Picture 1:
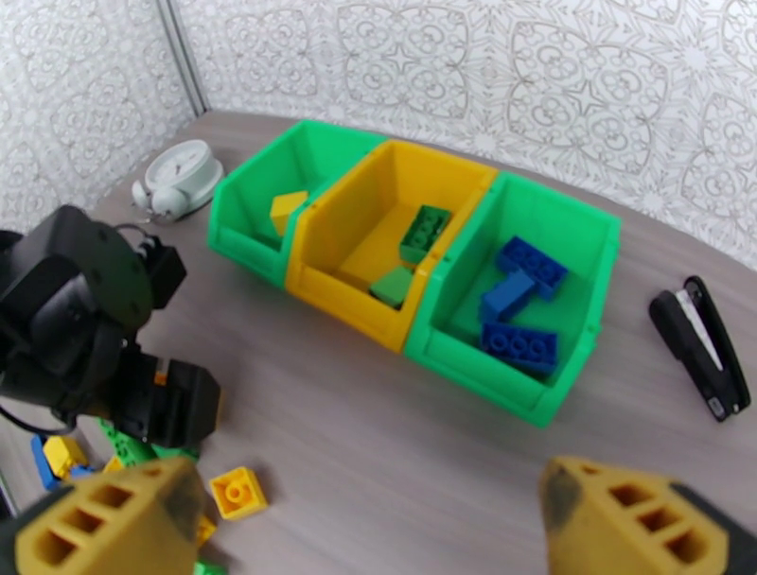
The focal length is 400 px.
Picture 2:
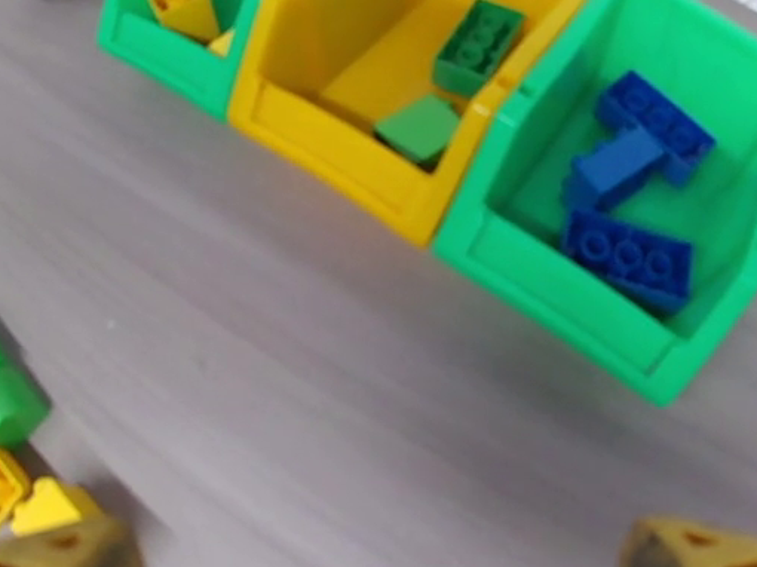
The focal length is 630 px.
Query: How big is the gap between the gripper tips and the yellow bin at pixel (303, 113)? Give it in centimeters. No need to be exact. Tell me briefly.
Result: 22 centimetres from the fingertips.
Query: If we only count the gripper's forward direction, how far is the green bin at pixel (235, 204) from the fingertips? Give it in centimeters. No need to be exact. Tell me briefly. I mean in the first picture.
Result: Around 33 centimetres to go.
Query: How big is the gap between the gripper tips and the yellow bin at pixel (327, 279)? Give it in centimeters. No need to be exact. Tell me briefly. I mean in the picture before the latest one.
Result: Something like 24 centimetres.
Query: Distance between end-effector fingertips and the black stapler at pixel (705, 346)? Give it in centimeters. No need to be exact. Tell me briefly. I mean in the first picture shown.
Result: About 34 centimetres straight-line.
